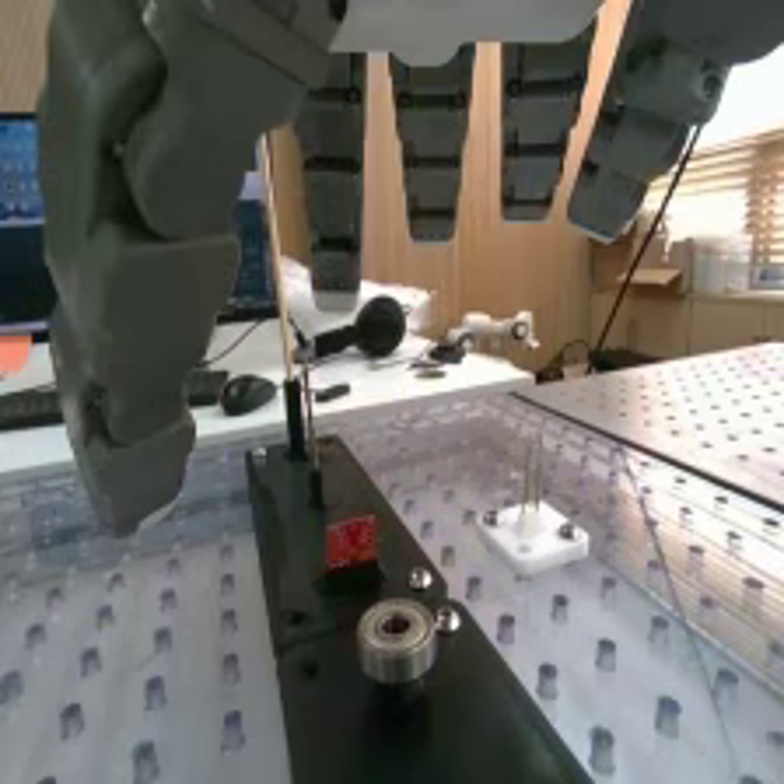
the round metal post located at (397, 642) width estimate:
2.2 centimeters.
